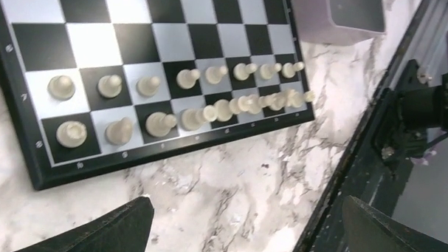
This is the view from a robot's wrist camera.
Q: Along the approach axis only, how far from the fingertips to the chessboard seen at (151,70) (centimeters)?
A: About 14.4 cm.
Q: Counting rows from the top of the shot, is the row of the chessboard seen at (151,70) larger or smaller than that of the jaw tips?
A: The row number is smaller for the chessboard seen at (151,70).
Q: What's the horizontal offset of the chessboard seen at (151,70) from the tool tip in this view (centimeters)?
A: About 8.2 cm left, I think.
